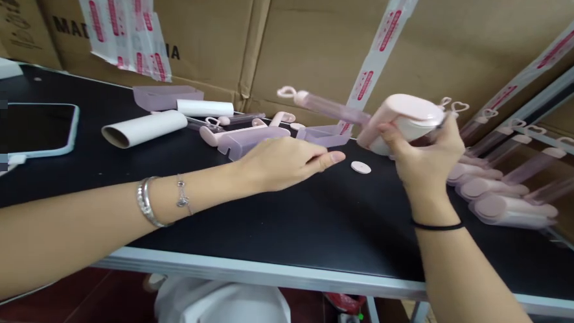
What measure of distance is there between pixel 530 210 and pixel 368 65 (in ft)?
1.42

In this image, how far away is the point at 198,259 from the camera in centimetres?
19.5

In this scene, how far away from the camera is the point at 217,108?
0.40 metres

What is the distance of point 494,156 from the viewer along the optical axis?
1.351 feet

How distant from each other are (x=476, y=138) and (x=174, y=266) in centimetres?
65.0

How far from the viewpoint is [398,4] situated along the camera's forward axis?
0.984ft

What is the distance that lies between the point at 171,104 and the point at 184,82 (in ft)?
0.37

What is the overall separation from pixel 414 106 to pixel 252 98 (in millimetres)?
370

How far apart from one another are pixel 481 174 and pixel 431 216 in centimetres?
32.8

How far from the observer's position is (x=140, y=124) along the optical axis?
288 millimetres

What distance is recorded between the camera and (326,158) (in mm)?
215

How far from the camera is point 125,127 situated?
276 mm

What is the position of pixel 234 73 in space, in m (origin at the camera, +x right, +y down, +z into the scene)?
(-0.110, -0.249, 0.419)

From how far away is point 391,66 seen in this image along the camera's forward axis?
383mm

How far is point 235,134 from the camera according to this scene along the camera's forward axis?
30.5 centimetres

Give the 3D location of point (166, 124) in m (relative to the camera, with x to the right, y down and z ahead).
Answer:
(-0.182, -0.075, 0.320)

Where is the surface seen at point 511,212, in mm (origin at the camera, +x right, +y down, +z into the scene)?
(354, 106, 314)
